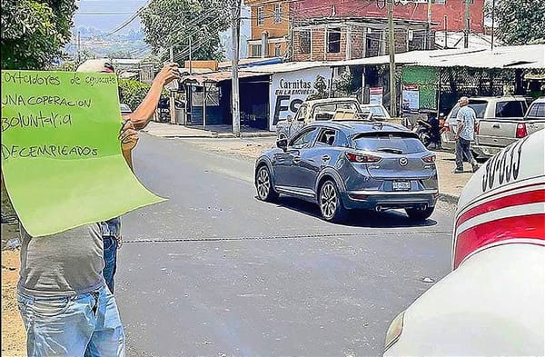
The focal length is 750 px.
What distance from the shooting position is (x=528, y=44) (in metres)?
35.8

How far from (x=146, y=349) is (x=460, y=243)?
9.54 feet

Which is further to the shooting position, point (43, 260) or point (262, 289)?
point (262, 289)

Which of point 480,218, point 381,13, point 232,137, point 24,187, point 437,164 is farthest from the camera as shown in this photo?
point 381,13

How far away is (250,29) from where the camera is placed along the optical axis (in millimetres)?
62312

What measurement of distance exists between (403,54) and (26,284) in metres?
29.7

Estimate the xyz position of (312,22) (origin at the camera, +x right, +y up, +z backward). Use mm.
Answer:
(2304, 9109, -43625)

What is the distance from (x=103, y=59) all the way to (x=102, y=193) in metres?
1.06

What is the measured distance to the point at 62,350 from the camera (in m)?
3.39

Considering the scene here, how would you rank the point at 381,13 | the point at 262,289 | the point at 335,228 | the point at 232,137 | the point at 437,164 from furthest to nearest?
the point at 381,13, the point at 232,137, the point at 437,164, the point at 335,228, the point at 262,289

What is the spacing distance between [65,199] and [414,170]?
9.03 m

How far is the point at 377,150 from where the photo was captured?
1141cm

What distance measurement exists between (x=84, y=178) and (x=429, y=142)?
23.0 metres

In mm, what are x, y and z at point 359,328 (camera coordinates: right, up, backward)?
(743, -1283, -6406)

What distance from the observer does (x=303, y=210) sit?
13.0 metres

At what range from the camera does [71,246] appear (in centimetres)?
334

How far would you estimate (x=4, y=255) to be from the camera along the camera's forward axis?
26.5 ft

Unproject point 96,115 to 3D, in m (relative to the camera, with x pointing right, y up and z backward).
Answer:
(-0.73, 0.26, -3.10)

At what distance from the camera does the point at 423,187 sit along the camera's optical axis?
11.5 m

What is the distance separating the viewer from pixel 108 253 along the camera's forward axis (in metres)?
4.29

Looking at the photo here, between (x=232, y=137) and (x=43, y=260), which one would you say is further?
(x=232, y=137)

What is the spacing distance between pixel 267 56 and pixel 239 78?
20641mm

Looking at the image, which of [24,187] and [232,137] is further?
[232,137]
